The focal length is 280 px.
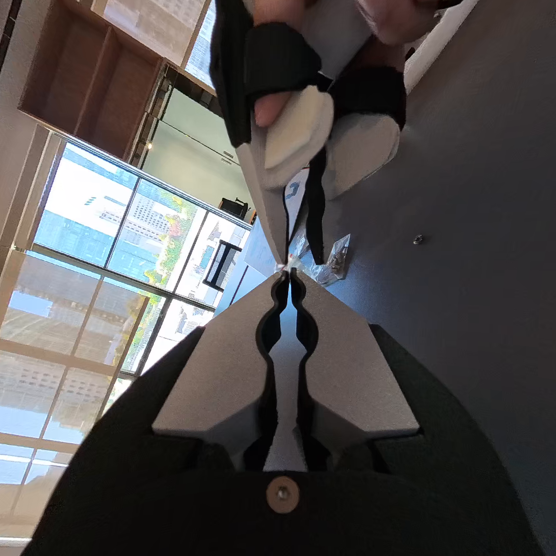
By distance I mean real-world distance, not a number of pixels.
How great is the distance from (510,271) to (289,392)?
0.174 meters

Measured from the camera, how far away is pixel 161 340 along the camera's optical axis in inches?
146.90

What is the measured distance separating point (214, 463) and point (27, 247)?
4.039m

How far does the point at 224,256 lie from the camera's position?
2.587 metres

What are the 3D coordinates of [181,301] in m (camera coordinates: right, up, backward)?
(-1.208, -0.318, -3.645)

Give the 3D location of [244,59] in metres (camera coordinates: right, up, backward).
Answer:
(-0.015, 0.100, -0.140)

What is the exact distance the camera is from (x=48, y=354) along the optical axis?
340.7 cm

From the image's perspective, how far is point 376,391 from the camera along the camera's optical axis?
70mm

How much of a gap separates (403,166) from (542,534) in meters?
0.207

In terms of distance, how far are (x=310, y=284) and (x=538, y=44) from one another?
16.8cm

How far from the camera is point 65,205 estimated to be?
3205mm

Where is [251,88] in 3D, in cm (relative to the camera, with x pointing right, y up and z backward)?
(-1.1, 8.2, -13.1)

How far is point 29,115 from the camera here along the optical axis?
2565 mm

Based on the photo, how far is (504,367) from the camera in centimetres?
9.5

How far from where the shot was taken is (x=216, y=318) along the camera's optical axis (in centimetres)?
10.0

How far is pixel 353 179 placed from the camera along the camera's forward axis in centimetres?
15.7
